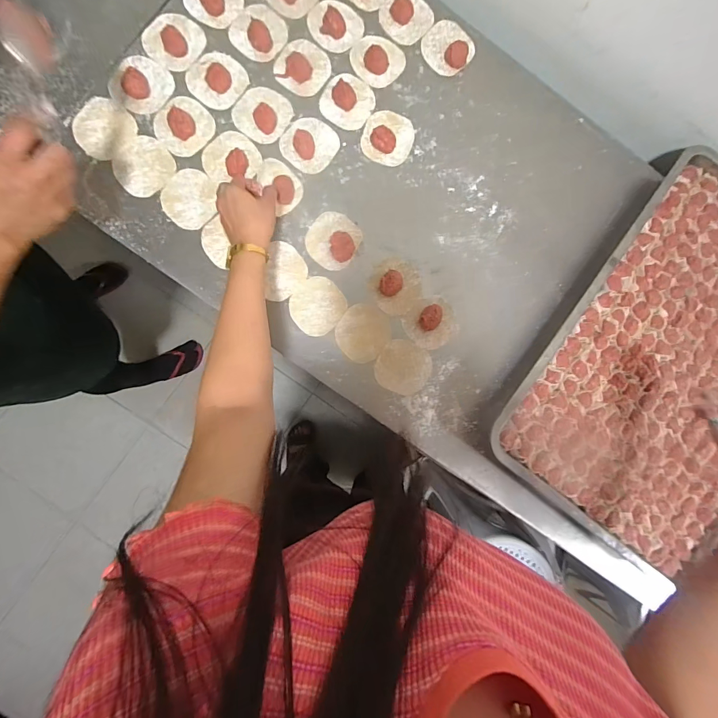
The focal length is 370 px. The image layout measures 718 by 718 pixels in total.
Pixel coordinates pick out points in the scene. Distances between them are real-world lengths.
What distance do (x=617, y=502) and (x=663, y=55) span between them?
666 mm

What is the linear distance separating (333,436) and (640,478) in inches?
37.42

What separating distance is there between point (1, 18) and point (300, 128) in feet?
1.06

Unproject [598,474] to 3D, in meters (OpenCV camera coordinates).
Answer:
(0.356, 0.173, 0.555)

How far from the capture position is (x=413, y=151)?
1.914 feet

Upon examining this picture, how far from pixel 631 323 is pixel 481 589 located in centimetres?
52.2

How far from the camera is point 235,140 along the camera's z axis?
55.3 cm

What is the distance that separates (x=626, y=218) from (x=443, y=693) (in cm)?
70.8

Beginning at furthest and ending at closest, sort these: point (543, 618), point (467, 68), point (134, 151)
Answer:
point (467, 68)
point (134, 151)
point (543, 618)

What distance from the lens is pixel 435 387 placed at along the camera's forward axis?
1.864 feet

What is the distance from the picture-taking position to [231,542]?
205 millimetres

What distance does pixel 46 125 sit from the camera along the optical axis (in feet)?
1.25

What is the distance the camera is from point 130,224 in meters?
0.53

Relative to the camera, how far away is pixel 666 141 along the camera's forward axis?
627 millimetres

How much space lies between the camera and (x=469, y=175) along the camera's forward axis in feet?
1.94

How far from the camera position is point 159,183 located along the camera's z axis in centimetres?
53.5

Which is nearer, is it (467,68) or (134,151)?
(134,151)

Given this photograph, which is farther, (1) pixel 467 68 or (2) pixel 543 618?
(1) pixel 467 68

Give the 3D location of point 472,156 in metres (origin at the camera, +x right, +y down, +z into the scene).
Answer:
(0.180, -0.323, 0.594)

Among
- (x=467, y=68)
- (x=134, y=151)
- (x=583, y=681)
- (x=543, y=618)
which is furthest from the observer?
(x=467, y=68)

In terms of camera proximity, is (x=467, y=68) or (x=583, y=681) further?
(x=467, y=68)

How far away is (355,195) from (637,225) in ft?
1.42

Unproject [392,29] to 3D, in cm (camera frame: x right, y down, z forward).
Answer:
(5.3, -52.4, 59.1)
